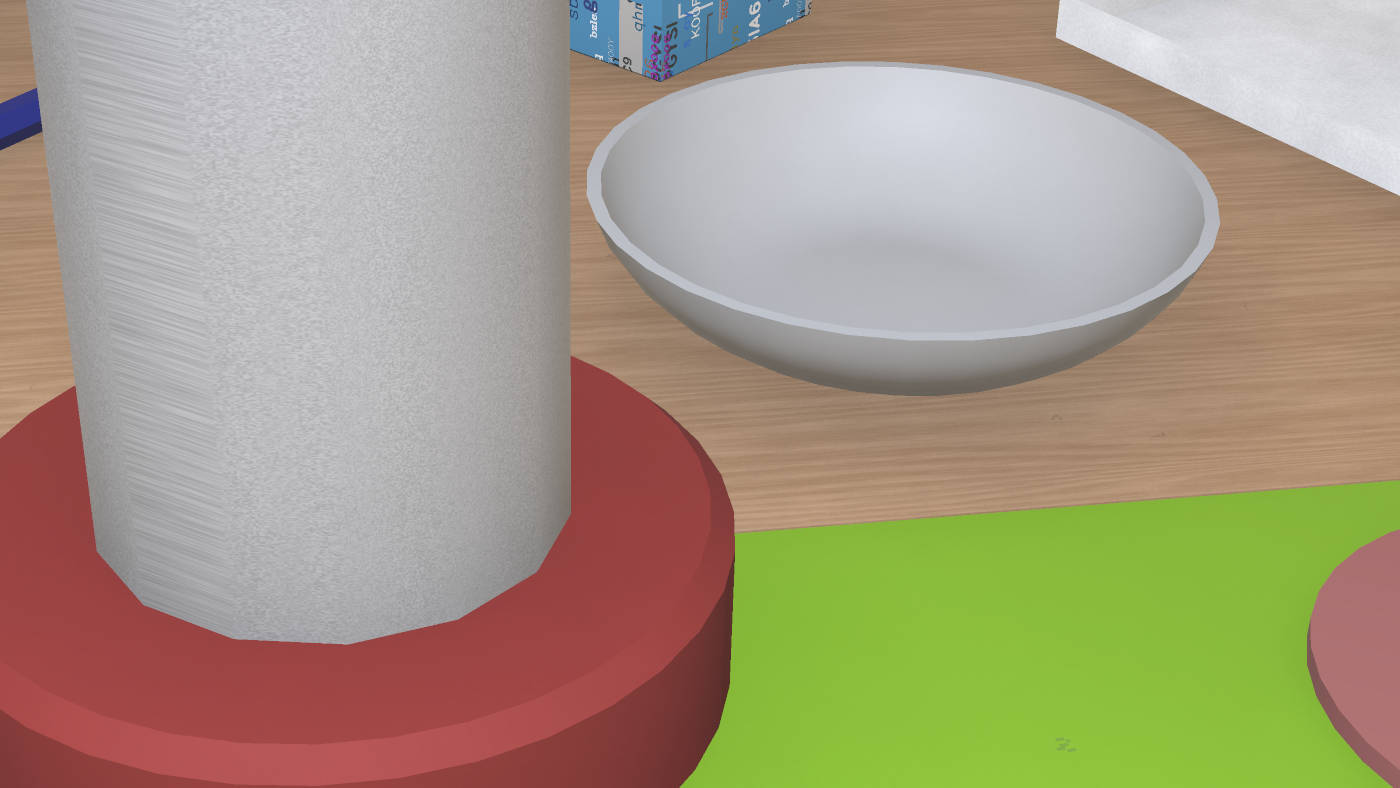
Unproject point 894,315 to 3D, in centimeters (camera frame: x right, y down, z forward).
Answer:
(4.1, -1.7, 49.7)

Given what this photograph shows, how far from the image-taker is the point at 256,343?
1.042 feet

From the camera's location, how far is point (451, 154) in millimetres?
311

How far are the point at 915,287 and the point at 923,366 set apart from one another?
71 mm

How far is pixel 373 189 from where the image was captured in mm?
309

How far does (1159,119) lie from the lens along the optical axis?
0.597m

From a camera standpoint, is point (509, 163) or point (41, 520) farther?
point (41, 520)

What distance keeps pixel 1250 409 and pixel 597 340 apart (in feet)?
0.442

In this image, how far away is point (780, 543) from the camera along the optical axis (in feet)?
1.413

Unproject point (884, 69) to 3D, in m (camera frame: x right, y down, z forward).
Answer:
(0.043, -0.075, 0.542)

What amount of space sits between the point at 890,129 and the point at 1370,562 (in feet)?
0.554

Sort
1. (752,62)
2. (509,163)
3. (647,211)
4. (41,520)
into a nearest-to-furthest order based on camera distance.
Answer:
(509,163) → (41,520) → (647,211) → (752,62)

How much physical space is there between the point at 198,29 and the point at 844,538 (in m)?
0.180

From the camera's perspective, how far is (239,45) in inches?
11.63

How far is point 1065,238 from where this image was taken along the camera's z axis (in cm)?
51.9

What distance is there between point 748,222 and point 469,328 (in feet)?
0.672

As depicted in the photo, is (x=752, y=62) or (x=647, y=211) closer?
(x=647, y=211)

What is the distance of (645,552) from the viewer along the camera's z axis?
36.5cm

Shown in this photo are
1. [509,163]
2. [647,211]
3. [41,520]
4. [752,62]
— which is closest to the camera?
[509,163]

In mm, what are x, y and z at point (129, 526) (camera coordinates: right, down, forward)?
(-84, 19, 345)

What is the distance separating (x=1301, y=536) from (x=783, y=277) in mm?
130

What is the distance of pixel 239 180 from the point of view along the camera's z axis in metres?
0.305
